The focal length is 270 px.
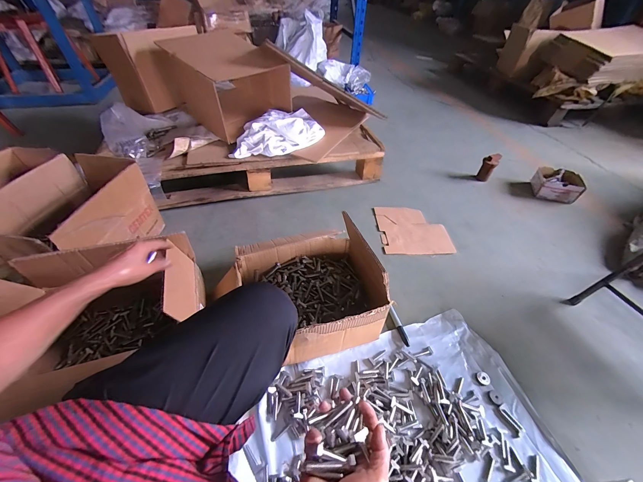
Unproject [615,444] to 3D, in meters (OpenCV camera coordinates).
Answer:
(0.648, 0.450, 0.606)

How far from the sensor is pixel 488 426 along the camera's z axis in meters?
0.614

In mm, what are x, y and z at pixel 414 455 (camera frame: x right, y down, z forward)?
(189, 435, 556)

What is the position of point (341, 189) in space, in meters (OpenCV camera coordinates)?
(0.092, -0.232, 1.243)

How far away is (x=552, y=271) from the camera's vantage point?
0.944m

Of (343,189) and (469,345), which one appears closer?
(469,345)

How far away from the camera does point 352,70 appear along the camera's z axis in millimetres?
2224

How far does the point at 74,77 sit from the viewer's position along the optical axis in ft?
6.473

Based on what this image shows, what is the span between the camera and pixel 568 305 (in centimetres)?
85.8

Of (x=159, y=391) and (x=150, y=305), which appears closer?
(x=159, y=391)

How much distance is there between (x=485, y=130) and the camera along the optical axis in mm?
1916

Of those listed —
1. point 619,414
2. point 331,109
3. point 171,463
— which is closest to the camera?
point 171,463

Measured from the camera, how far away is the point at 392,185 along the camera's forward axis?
4.047 ft

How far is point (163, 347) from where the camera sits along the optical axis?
329 mm

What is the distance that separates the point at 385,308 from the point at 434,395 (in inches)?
9.33

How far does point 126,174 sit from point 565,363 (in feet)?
4.365

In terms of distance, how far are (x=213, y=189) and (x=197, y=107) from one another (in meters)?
0.356

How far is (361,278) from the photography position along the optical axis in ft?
2.516

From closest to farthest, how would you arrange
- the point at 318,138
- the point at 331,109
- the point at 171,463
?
the point at 171,463 → the point at 318,138 → the point at 331,109

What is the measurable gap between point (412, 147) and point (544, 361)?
1069mm

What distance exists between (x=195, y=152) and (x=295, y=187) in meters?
0.413

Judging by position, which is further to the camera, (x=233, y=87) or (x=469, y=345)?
(x=233, y=87)

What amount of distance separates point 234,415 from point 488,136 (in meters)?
2.161
